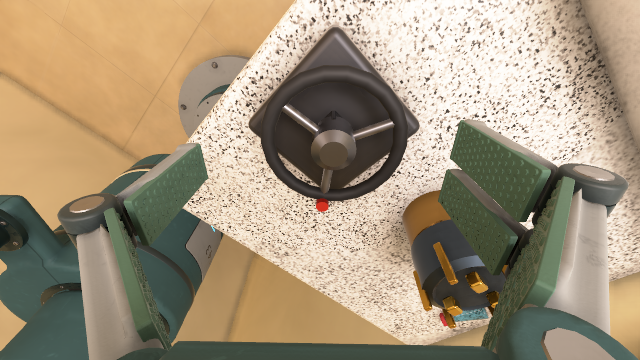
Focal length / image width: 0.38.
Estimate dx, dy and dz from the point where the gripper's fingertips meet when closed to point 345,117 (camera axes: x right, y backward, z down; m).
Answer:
(0.019, -0.059, -0.045)

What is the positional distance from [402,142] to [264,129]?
11.0 cm

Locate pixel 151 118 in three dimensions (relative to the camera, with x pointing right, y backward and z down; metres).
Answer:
(-0.817, -1.257, -0.298)

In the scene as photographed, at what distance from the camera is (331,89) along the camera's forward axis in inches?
8.69

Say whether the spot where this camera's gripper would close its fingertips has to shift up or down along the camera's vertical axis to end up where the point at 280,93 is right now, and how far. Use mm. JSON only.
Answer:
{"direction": "up", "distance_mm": 51}

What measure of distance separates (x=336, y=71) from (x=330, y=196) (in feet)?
0.359

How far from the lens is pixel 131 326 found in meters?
0.067

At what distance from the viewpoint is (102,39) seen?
106.8 cm

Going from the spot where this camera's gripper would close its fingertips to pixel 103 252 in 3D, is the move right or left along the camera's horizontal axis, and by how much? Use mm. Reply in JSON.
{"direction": "left", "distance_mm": 81}

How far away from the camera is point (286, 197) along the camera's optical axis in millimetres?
340

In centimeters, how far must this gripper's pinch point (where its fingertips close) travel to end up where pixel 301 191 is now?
7.0

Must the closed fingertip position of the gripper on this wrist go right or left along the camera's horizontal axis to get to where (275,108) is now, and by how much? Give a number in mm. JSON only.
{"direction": "left", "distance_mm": 37}

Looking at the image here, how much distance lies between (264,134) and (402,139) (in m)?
0.110

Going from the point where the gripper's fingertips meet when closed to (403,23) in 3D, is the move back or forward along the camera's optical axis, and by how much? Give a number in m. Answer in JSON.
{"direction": "forward", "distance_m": 0.051}

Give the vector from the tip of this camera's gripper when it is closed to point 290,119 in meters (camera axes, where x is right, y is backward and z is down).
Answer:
(-0.031, -0.062, -0.044)

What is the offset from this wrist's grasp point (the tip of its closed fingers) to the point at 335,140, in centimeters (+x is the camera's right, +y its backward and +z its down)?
(0.8, -1.8, -1.8)

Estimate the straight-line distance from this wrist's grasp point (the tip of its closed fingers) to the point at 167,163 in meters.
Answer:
0.094

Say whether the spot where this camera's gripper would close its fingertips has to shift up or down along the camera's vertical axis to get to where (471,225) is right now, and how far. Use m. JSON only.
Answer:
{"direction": "down", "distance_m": 0.038}

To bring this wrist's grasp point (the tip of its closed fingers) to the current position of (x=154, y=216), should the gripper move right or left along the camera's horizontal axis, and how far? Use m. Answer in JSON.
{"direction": "left", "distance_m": 0.085}

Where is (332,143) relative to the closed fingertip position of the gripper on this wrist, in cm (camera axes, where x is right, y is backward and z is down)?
(0.6, -1.9, -1.6)
